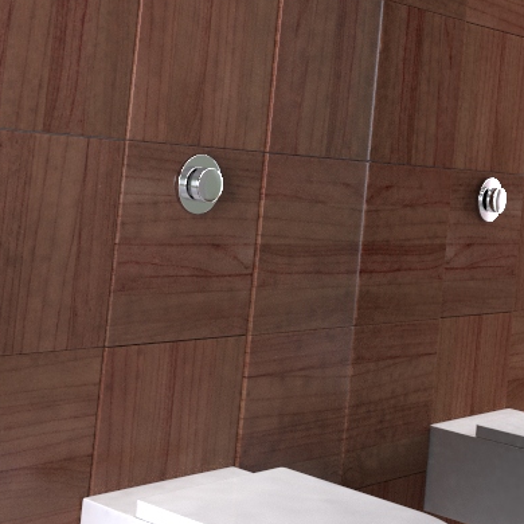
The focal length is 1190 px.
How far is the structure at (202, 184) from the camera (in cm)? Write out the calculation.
Edge pixels: (200, 154), (200, 213)
Physical span ~ 9.7 cm
Span in the image = 213 - 154 = 59 px
Depth = focal length * physical span / span in the image = 1190 * 9.7 / 59 = 195.6 cm
